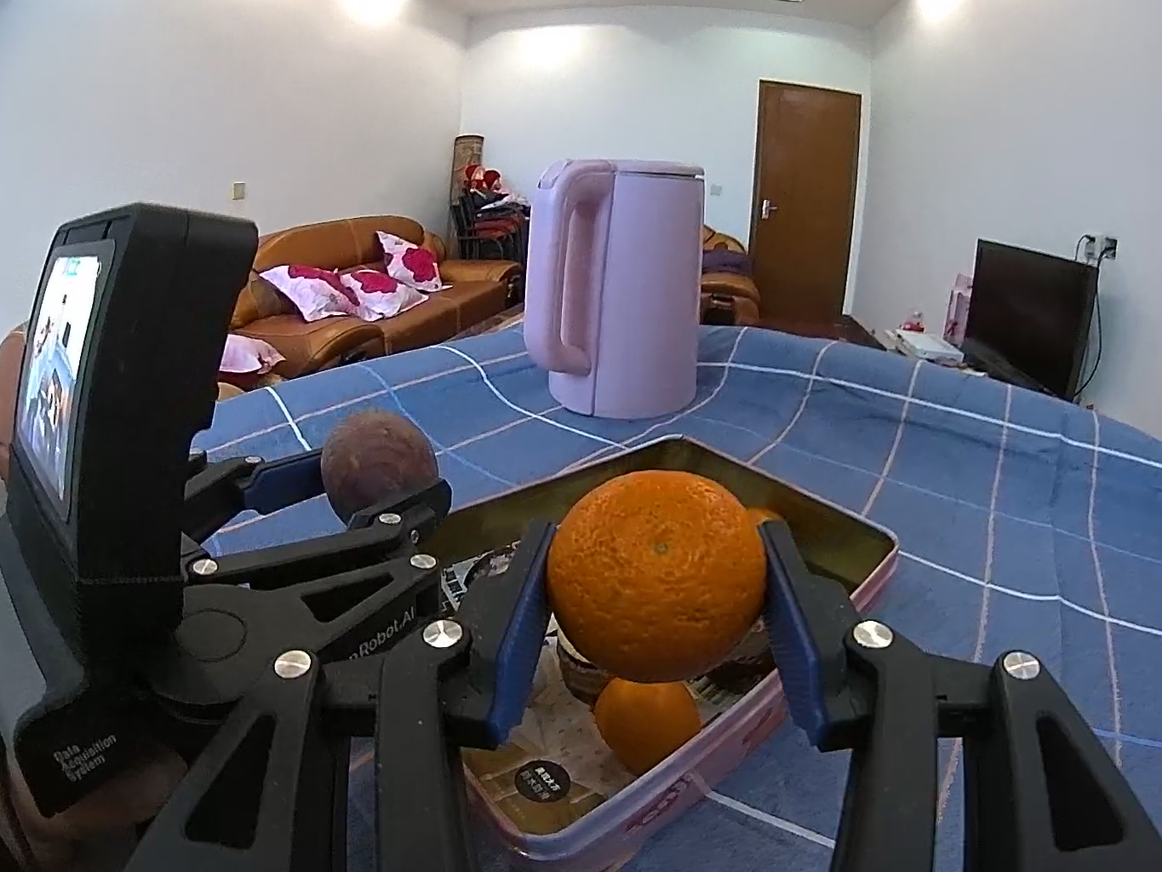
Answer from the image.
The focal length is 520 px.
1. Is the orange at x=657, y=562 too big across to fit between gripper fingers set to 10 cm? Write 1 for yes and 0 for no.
0
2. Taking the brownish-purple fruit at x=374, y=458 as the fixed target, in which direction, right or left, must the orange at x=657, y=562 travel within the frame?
left
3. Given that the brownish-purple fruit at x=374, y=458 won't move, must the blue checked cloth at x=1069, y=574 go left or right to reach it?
left
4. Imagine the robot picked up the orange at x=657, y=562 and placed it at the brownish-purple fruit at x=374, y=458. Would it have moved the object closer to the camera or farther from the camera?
farther
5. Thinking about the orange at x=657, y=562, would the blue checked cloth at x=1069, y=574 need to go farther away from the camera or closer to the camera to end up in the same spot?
closer
